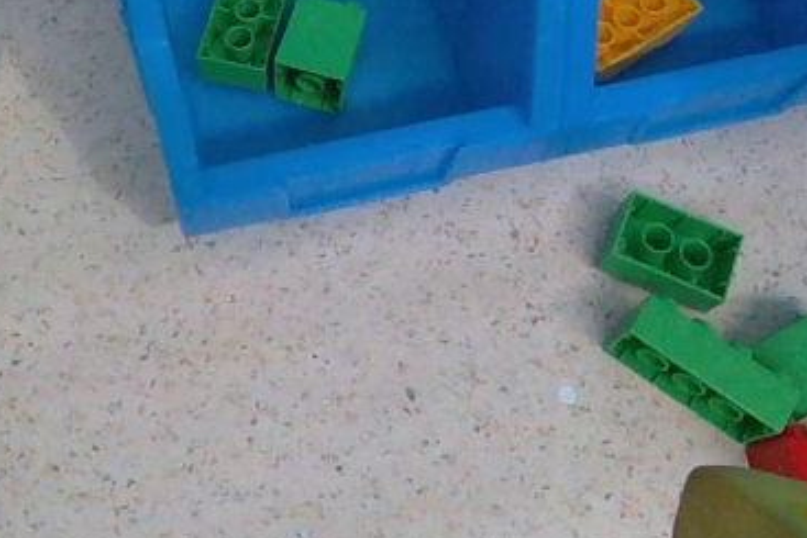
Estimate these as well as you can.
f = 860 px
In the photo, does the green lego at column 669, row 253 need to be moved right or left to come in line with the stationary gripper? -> left
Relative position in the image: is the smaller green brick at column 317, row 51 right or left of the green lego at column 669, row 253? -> left
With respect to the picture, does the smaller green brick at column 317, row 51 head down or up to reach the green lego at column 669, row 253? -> down
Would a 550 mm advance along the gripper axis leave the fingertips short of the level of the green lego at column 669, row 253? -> no
